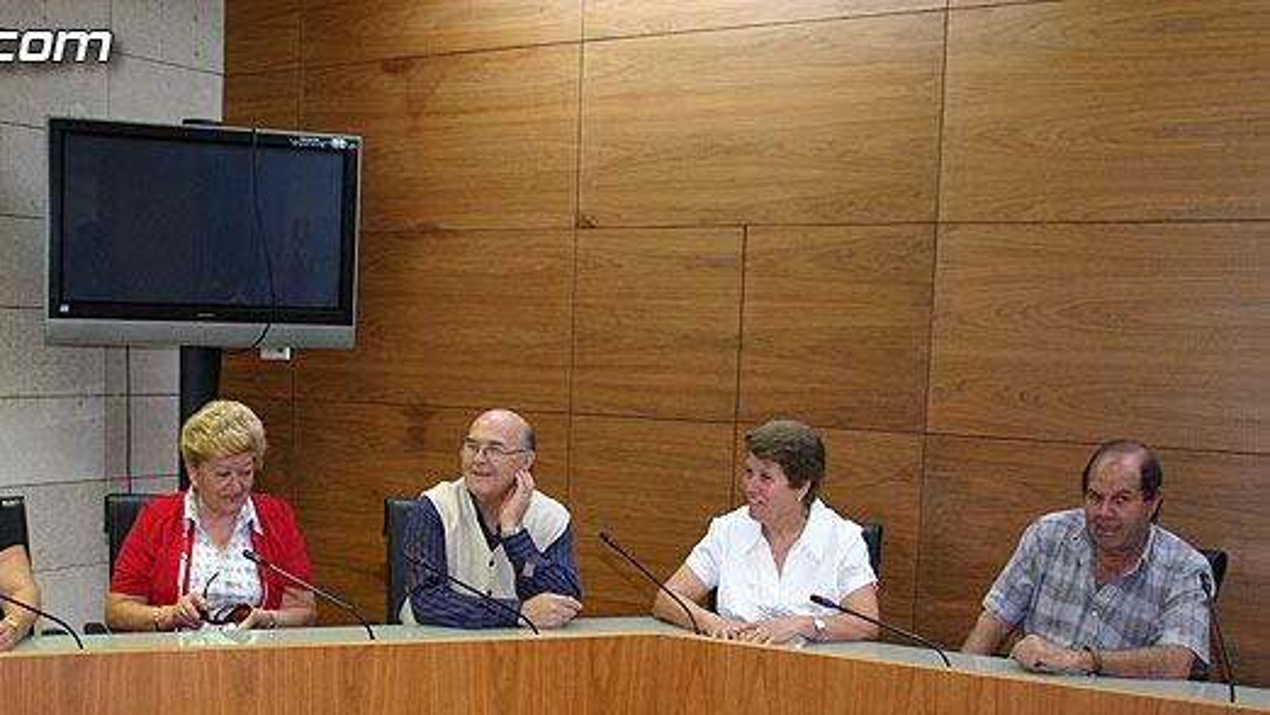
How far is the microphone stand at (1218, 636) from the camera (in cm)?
287.1
